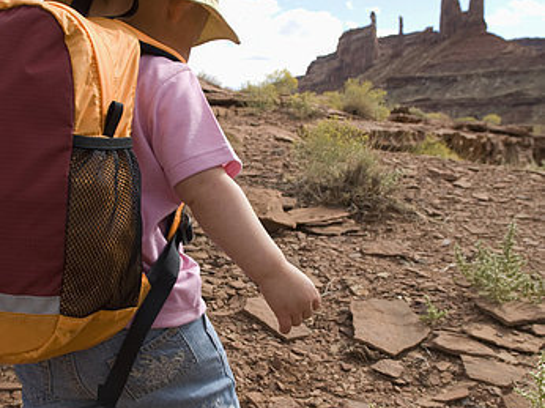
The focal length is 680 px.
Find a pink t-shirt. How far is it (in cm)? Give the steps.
Pixel: (174, 159)
Edges: (167, 59), (177, 323)
Size in pixels = √((177 - 167)² + (323 - 59)²) = 264 px
True size ≈ 27.4 cm
Distance from the camera = focal length · true size / size in pixels = 680 · 27.4 / 264 = 70.6 cm
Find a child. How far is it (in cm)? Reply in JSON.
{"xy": [183, 341], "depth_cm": 77.5}
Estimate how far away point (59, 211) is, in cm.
61.9
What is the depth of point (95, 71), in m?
0.624
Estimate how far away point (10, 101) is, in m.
0.618
